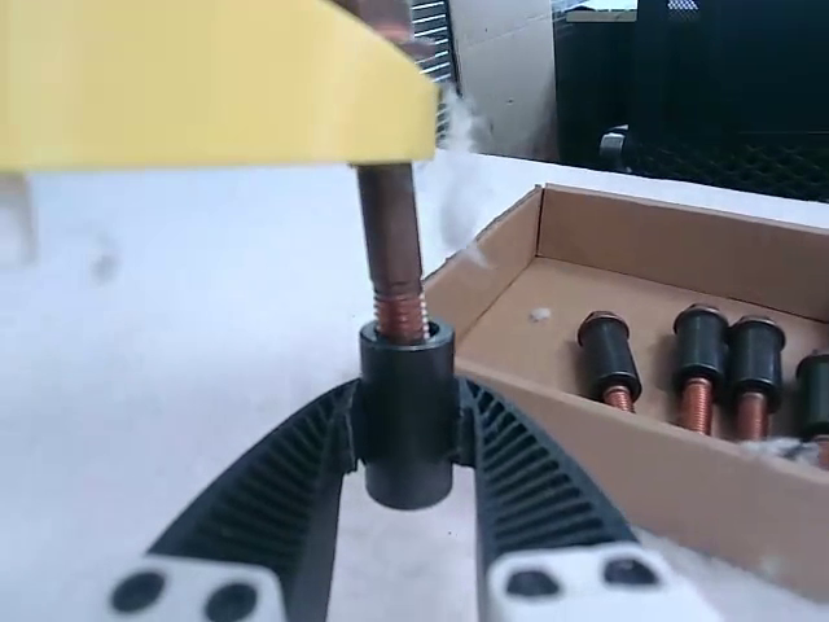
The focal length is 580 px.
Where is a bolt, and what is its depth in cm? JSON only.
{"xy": [614, 382], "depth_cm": 21.2}
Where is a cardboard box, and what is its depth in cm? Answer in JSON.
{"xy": [571, 252], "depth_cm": 30.6}
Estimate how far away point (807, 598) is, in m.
0.161
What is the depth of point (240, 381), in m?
0.259
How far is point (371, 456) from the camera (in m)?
0.121
